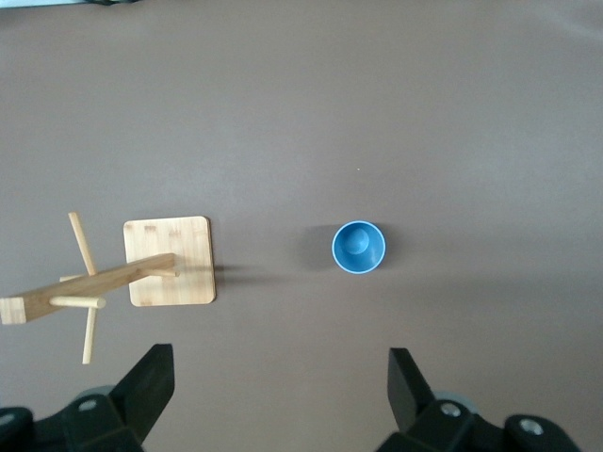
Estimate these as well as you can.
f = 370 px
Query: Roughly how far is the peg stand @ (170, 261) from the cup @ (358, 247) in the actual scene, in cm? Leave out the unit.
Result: 33.5
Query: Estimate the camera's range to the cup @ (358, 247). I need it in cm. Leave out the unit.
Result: 64.3
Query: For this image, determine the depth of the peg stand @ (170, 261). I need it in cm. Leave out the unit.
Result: 64.9
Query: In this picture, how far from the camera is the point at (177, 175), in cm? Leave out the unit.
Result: 66.5
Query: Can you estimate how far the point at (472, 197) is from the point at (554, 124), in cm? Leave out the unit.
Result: 17.8
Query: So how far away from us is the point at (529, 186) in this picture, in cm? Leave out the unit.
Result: 61.7
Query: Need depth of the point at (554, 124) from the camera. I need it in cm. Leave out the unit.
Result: 60.7
